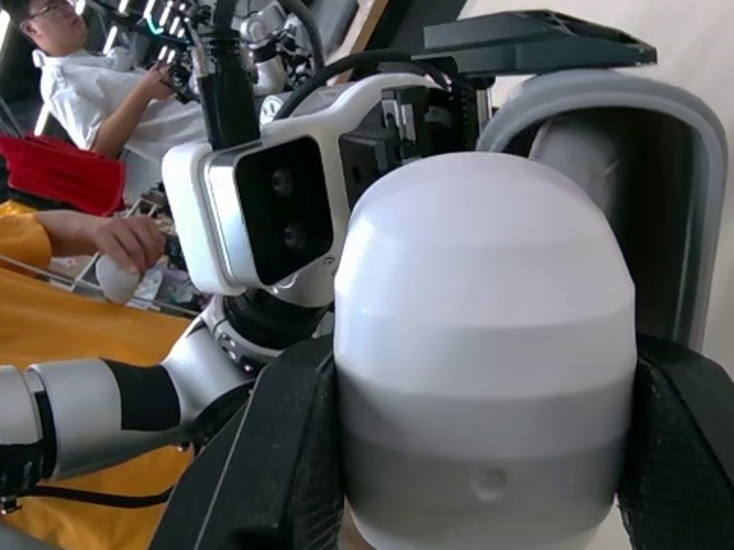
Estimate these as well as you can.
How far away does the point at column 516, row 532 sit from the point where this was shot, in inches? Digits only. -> 3.0
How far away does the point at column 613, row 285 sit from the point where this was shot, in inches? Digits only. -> 3.0
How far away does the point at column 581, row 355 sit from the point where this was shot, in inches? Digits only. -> 2.8
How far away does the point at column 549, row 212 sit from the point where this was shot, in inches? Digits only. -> 3.1
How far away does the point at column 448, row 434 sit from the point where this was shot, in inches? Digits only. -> 2.9
